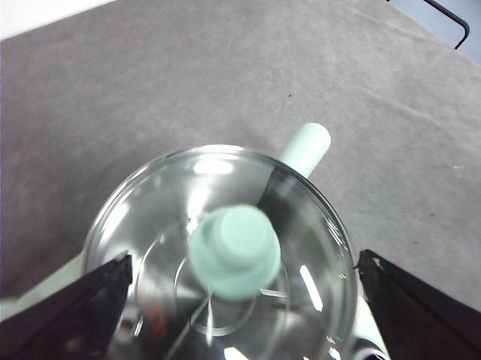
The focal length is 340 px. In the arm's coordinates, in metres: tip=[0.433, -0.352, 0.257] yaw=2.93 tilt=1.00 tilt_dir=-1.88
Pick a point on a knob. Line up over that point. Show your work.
Knob: at (234, 251)
Where the gripper would land: (222, 326)
Gap right in the picture ~ -0.001 m
Gap up in the picture ~ 0.019 m
Picture right, in the arm's axes = (cos(yaw), sin(yaw)) = (cos(2.93), sin(2.93)) = (-0.978, 0.210)
Picture up, in the arm's axes = (-sin(yaw), cos(yaw)) = (-0.210, -0.978)
Move = gap right * picture right + gap up * picture up = -0.001 * (-0.978, 0.210) + 0.019 * (-0.210, -0.978) = (-0.003, -0.019) m
New position = tip + move = (0.433, -0.352) + (-0.003, -0.019) = (0.430, -0.371) m
Distance to move = sqrt((-0.003)**2 + (-0.019)**2) = 0.019 m
Lined up already (within 0.02 m)? 0.019 < 0.02, so yes
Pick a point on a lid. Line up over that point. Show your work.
Lid: at (219, 256)
Where the gripper would land: (222, 326)
Gap right in the picture ~ -0.008 m
Gap up in the picture ~ 0.020 m
Picture right, in the arm's axes = (cos(yaw), sin(yaw)) = (cos(2.93), sin(2.93)) = (-0.978, 0.210)
Picture up, in the arm's axes = (-sin(yaw), cos(yaw)) = (-0.210, -0.978)
Move = gap right * picture right + gap up * picture up = -0.008 * (-0.978, 0.210) + 0.020 * (-0.210, -0.978) = (0.004, -0.021) m
New position = tip + move = (0.433, -0.352) + (0.004, -0.021) = (0.437, -0.373) m
Distance to move = sqrt(0.004**2 + (-0.021)**2) = 0.021 m
Lined up already (within 0.02 m)? 0.021 >= 0.02, so no
